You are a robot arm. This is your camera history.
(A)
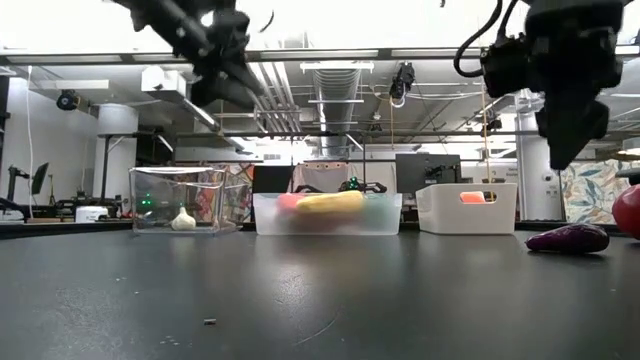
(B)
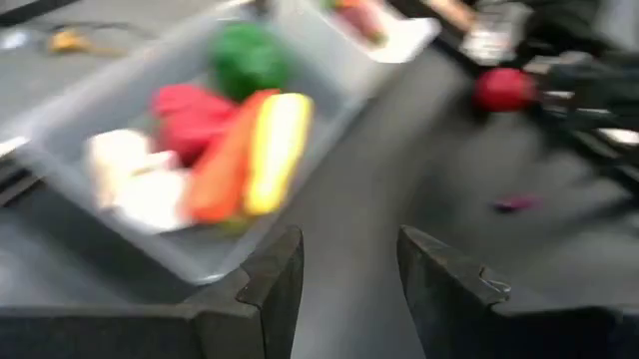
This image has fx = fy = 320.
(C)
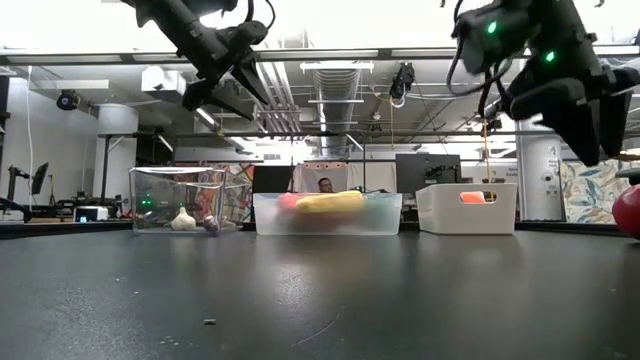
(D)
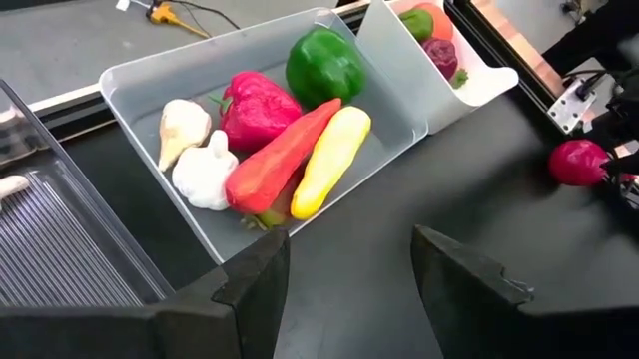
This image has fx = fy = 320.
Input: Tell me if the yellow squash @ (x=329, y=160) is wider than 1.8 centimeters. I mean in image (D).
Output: Yes.
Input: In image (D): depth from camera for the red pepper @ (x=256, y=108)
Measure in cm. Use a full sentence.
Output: The distance between the camera and the red pepper @ (x=256, y=108) comes out to 28.5 centimeters.
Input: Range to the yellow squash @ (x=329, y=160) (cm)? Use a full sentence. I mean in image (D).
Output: Seen from the camera, the yellow squash @ (x=329, y=160) lies at a depth of 28.5 centimeters.
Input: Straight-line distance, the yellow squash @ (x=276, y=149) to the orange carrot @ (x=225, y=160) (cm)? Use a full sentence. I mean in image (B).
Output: Going straight from the yellow squash @ (x=276, y=149) to the orange carrot @ (x=225, y=160) covers 4.5 centimeters.
